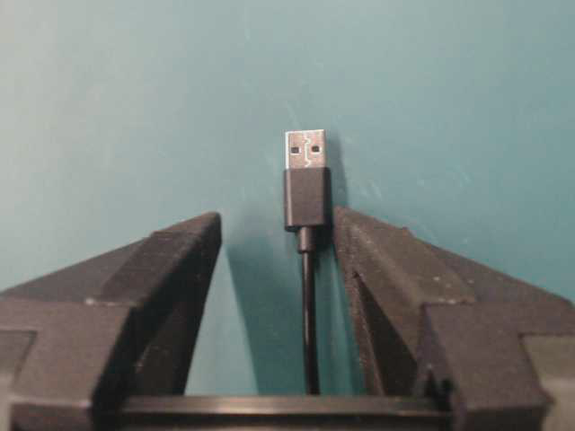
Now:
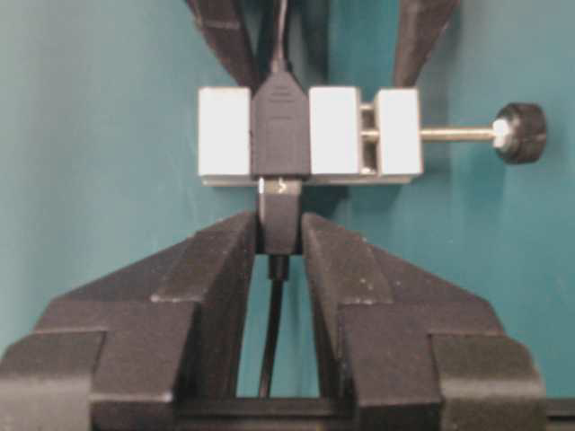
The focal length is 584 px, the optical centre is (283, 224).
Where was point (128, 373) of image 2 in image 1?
on the gripper
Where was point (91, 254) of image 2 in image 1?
out of view
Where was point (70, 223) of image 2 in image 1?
out of view
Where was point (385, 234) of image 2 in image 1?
out of view
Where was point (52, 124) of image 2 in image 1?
out of view
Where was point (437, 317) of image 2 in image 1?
on the gripper
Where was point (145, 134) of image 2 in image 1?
out of view
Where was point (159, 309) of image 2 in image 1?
on the gripper
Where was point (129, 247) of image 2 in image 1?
out of view
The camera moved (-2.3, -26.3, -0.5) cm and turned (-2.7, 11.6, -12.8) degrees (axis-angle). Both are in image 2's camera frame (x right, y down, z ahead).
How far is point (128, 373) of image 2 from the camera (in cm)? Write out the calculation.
In image 1: it moves with the camera, so can't triangulate
Depth ≈ 7.0 cm
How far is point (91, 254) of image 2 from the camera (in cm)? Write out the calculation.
In image 1: out of view, so can't triangulate
Depth ≈ 18.5 cm
